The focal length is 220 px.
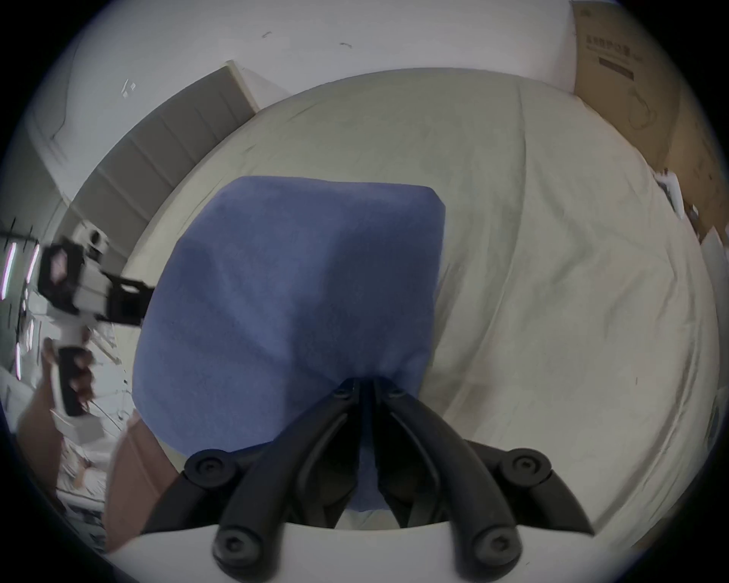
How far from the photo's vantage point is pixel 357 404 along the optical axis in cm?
8.3

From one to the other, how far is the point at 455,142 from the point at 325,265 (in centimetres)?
19.2

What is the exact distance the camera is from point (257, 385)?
4.62 inches

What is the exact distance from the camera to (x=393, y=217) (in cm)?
14.0

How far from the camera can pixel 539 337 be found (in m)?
0.090

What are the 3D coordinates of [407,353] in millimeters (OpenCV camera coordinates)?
(23, 33, 110)

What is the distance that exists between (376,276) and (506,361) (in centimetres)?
8.8

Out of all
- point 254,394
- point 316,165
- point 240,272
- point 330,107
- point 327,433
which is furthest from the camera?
point 330,107

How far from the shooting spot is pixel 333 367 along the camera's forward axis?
0.382ft

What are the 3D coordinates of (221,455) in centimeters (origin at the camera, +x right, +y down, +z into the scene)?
(-4.7, 5.4, 4.7)

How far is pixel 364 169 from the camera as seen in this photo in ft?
0.623

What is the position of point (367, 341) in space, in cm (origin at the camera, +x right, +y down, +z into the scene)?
(0.2, 2.7, 11.8)

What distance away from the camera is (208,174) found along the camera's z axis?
0.394 m

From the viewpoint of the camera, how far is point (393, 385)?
9.5 centimetres

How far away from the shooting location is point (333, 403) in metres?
0.081

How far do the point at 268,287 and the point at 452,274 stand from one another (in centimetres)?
11.9

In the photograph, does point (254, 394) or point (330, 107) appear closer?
point (254, 394)

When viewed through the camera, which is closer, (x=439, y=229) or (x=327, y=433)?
(x=327, y=433)

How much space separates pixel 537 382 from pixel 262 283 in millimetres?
179

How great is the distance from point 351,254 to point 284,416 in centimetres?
10.9

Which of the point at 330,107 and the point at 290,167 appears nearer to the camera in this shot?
the point at 290,167

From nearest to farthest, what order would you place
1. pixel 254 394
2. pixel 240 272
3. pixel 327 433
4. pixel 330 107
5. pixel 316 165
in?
pixel 327 433 < pixel 254 394 < pixel 240 272 < pixel 316 165 < pixel 330 107

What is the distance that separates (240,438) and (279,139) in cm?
44.7
